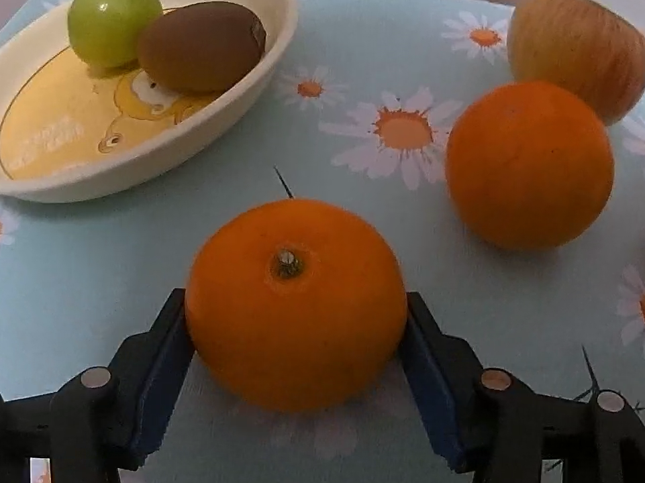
Query: Is the large orange at pixel (294, 296) under 8 centimeters wide?
Result: Yes.
Query: Moving the green fruit at pixel (112, 11) toward the bowl at pixel (45, 129): up or down, as seen in the picture?
Result: Down.
Query: What horizontal direction, left or right, takes the green fruit at pixel (112, 11) to the large orange at pixel (294, 296) in this picture?
Result: Right.
Query: Thinking about the large orange at pixel (294, 296), would the bowl at pixel (45, 129) need to go farther away from the camera or closer to the camera to end up in the same spot?
Result: Closer.
